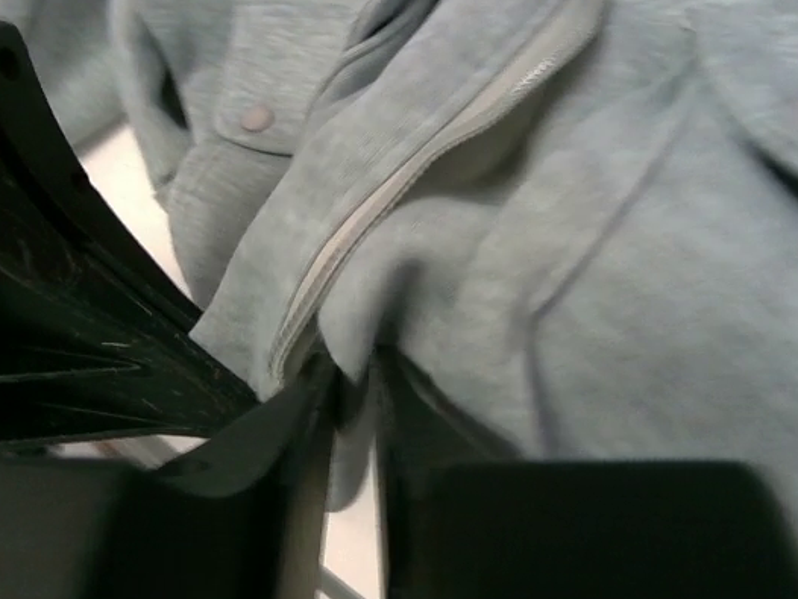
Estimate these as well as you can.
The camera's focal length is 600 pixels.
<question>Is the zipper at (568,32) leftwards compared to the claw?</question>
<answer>no</answer>
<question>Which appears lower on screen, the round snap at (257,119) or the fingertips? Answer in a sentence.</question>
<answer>The fingertips are lower in the picture.</answer>
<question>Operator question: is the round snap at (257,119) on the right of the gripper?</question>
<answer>no</answer>
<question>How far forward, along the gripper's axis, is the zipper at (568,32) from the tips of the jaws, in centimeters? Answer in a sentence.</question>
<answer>Moving straight along its axis, the tool tip reaches the level of the zipper at (568,32) after 4.6 cm.</answer>
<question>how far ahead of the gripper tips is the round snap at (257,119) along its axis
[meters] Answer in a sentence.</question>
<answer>Measured along the approach axis, the fingertips are short of the round snap at (257,119) by 0.179 m.</answer>
